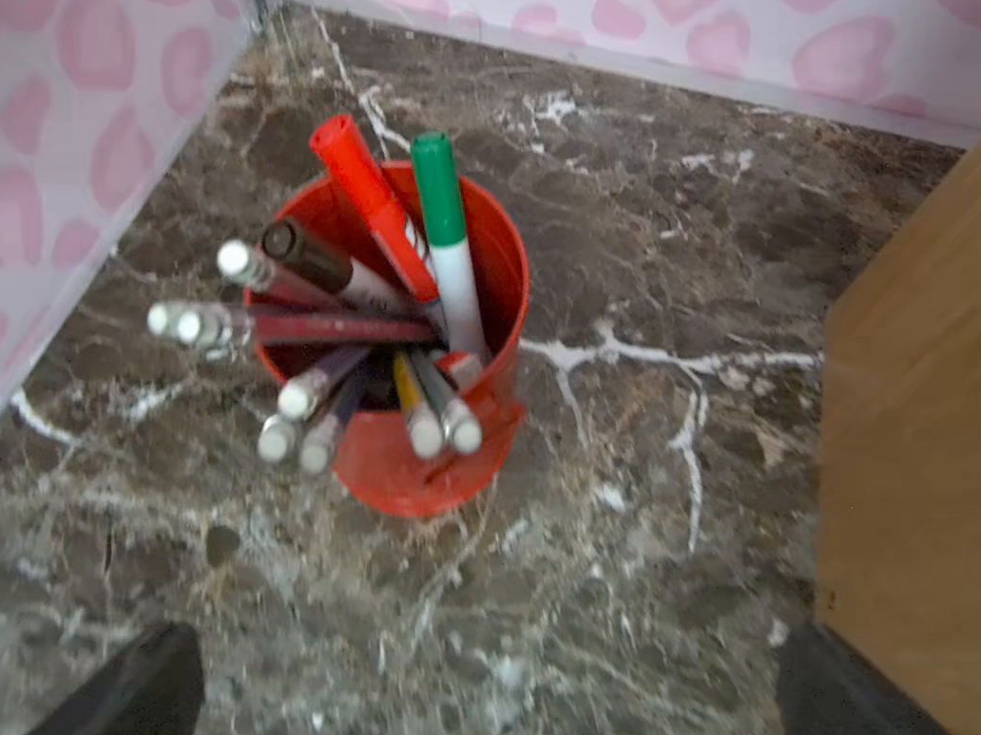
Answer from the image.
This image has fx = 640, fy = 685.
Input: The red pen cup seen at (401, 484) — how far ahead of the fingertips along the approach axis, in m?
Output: 0.123m
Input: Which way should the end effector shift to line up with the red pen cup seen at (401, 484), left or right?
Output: left
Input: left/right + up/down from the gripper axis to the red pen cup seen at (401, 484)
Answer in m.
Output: left: 0.031m / down: 0.081m
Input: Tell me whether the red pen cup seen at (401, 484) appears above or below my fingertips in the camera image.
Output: above
